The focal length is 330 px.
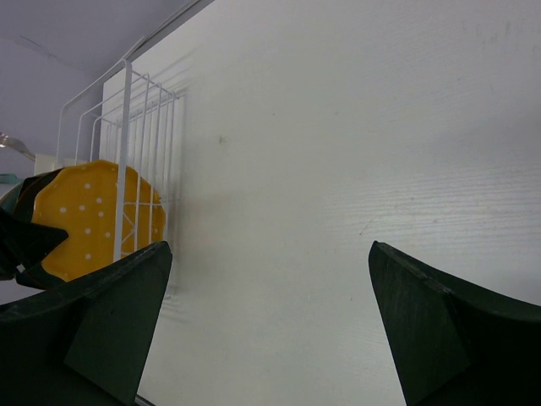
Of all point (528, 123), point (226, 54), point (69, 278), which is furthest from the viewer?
point (226, 54)

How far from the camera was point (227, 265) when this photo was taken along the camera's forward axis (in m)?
0.48

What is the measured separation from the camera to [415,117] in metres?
0.32

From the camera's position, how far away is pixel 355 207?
0.35m

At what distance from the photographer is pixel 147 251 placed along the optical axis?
12.7cm

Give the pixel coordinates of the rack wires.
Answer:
[127,127]

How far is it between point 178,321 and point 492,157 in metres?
0.49

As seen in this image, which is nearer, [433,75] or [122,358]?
[122,358]

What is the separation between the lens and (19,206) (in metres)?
0.52

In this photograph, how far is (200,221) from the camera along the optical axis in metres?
0.53

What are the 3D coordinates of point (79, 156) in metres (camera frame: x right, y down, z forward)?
(-0.468, -0.114, 0.824)

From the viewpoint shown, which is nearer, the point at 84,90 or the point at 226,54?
the point at 226,54

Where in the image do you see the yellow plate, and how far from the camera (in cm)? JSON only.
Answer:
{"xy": [80, 220], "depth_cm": 47.4}

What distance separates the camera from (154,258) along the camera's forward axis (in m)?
0.13

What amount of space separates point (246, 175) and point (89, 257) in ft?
0.83

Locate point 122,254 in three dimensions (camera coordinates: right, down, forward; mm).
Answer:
(-222, 80, 509)

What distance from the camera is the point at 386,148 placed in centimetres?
33.7

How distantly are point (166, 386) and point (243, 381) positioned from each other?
192 millimetres

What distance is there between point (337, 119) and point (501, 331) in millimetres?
341
